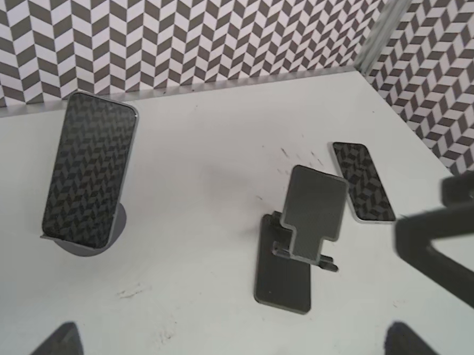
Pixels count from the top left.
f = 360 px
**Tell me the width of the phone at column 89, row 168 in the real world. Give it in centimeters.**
7.5 centimeters, roughly.

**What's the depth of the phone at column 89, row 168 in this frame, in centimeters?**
It's 38.4 centimeters away.

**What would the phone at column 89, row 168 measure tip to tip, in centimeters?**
It's 15.2 centimeters long.

